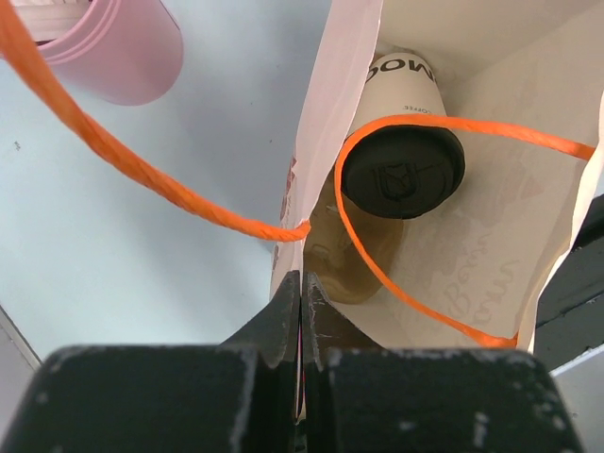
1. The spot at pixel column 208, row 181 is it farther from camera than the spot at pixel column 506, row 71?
Yes.
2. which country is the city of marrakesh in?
morocco
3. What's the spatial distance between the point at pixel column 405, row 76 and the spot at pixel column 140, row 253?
It's about 29.5 centimetres.
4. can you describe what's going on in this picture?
an open paper bag with a twisted cord handle sits on a pale surface, seen from above. inside it there's a light container with a black end and something brownish beneath it. a pink container is off in the upper left, and dark gripper fingers reach in from the bottom.
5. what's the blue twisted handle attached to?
the twisted handle is actually orange, and it's attached to the paper bag.
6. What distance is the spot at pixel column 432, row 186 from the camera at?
About 23.1 centimetres from the camera.
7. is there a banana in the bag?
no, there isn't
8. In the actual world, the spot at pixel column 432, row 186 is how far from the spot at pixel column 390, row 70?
Close to 9.1 centimetres.
